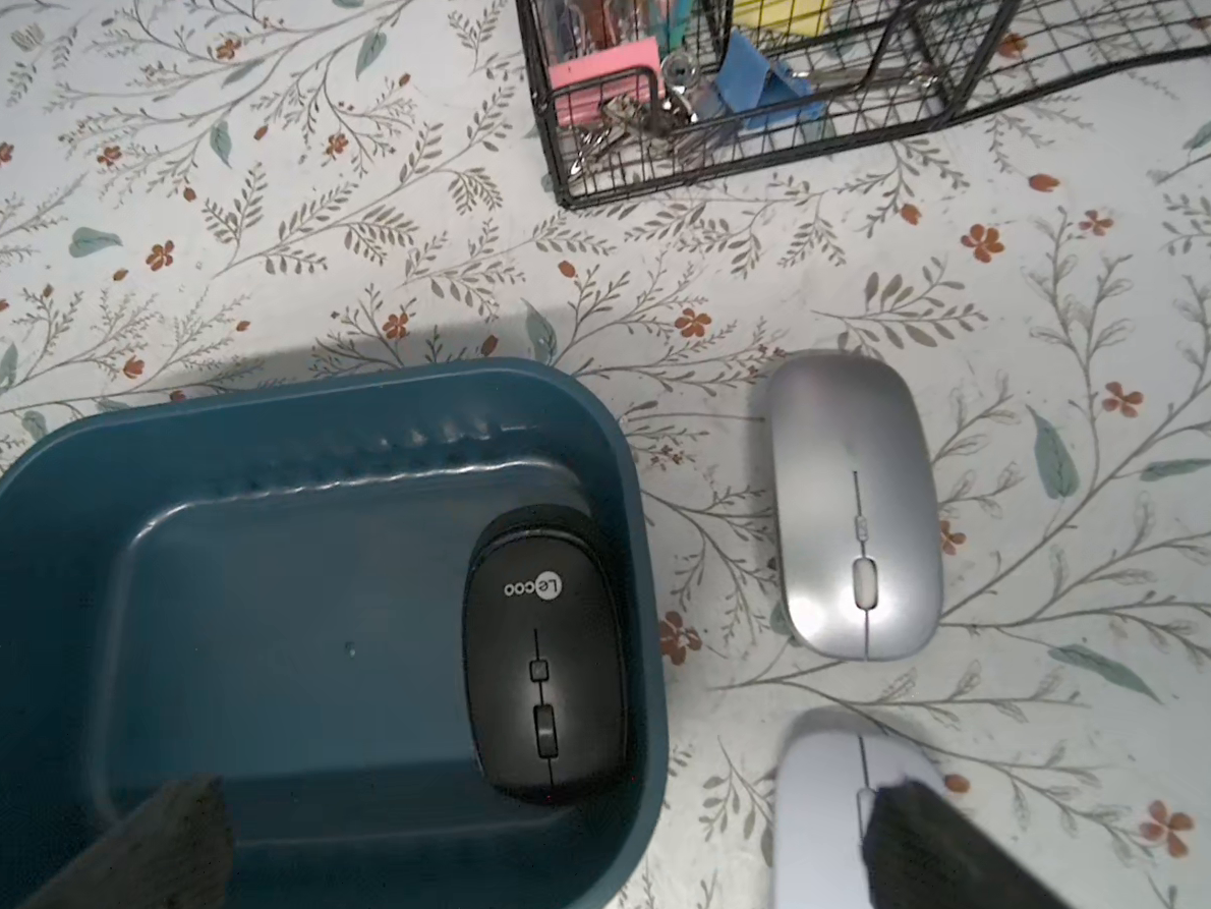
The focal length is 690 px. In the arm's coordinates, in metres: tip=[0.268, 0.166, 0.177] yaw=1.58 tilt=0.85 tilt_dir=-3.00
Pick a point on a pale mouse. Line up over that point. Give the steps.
Pale mouse: at (821, 886)
Going straight down, the gripper lands at: (624, 760)
Gap right in the picture ≈ 0.060 m
Gap up in the picture ≈ -0.033 m
Picture right, in the arm's axes = (cos(yaw), sin(yaw)) = (cos(1.58), sin(1.58)) = (-0.009, 1.000)
Picture up, in the arm's axes = (-sin(yaw), cos(yaw)) = (-1.000, -0.009)
Move = gap right × picture right + gap up × picture up = 0.060 × (-0.009, 1.000) + (-0.033) × (-1.000, -0.009) = (0.032, 0.060) m
New position = tip + move = (0.268, 0.166) + (0.032, 0.060) = (0.300, 0.226) m
Length of the move = √(0.032² + 0.060²) = 0.068 m
Lined up already (within 0.02 m)? 0.068 ≥ 0.02, so no
